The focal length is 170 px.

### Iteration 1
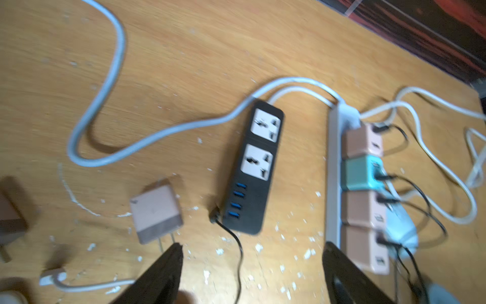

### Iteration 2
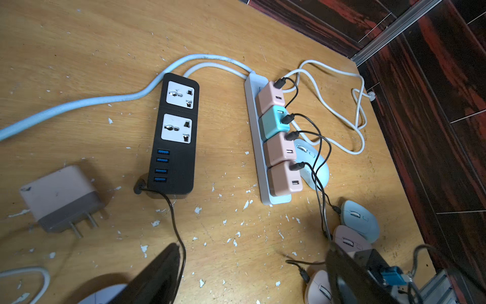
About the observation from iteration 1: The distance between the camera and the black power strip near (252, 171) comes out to 20.5 cm.
